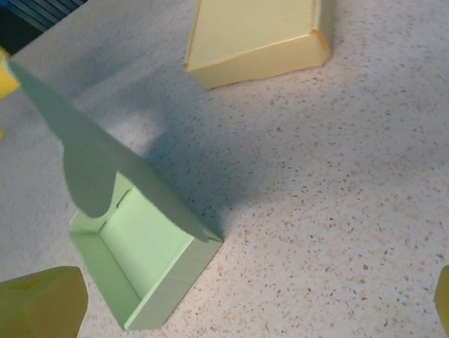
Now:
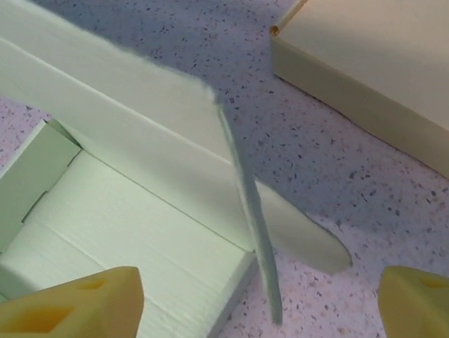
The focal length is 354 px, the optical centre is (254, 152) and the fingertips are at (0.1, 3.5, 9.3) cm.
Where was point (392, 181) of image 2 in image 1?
[292, 89]
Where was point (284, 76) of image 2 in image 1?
[211, 85]
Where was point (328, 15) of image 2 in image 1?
[206, 40]
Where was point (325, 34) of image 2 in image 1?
[210, 49]
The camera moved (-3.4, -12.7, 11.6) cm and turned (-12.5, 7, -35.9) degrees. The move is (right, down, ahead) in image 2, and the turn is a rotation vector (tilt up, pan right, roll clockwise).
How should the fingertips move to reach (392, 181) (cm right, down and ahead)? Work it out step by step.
Same point in image 1: (292, 89)
Lens distortion: small
With the camera's turn undone = (292, 89) rotated by (12.5, -7, 35.9) degrees = (307, 35)
Shift in y = 35 − 181 = -146 px
Pixels from centre = 35 − 152 = -117 px
Depth = (focal length × move down − pixels from centre × move ahead) ÷ shift = (354 × (-12.7) − (-117) × 11.6) ÷ (-146) = (-4495.8 − (-1357.2)) ÷ (-146) = -3138.6 ÷ (-146) = 21.5 cm
Right of the camera = (x − centre x) × depth ÷ focal length = (392 − 254) × 21.5 ÷ 354 = 8.4 cm
Down from the camera = (y − centre y) × depth ÷ focal length = (181 − 152) × 21.5 ÷ 354 = 1.8 cm
From the fingertips = (right, down, depth) − fingertips = (8.4, 1.8, 21.5) − (0.1, 3.5, 9.3) = (8.3, -1.7, 12.2) cm
Would the fingertips close on that exact spot? no
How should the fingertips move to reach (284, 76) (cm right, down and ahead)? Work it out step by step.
Same point in image 1: (211, 85)
Lens distortion: small
With the camera's turn undone = (211, 85) rotated by (12.5, -7, 35.9) degrees = (241, -24)
Shift in y = -24 − 76 = -100 px
Pixels from centre = -24 − 152 = -176 px
Depth = (focal length × move down − pixels from centre × move ahead) ÷ shift = (354 × (-12.7) − (-176) × 11.6) ÷ (-100) = (-4495.8 − (-2041.6)) ÷ (-100) = -2454.2 ÷ (-100) = 24.5 cm
Right of the camera = (x − centre x) × depth ÷ focal length = (284 − 254) × 24.5 ÷ 354 = 2.1 cm
Down from the camera = (y − centre y) × depth ÷ focal length = (76 − 152) × 24.5 ÷ 354 = -5.3 cm
From the fingertips = (right, down, depth) − fingertips = (2.1, -5.3, 24.5) − (0.1, 3.5, 9.3) = (2.0, -8.8, 15.2) cm
Would the fingertips close on that exact spot? no
